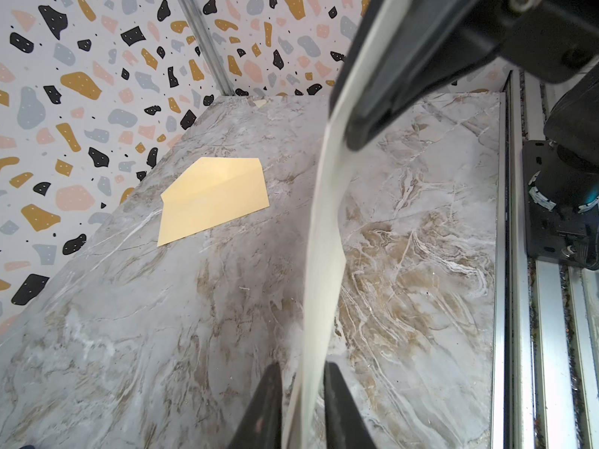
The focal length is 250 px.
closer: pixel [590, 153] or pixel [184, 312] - pixel [590, 153]
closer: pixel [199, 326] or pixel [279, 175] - pixel [199, 326]
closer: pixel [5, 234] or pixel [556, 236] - pixel [556, 236]
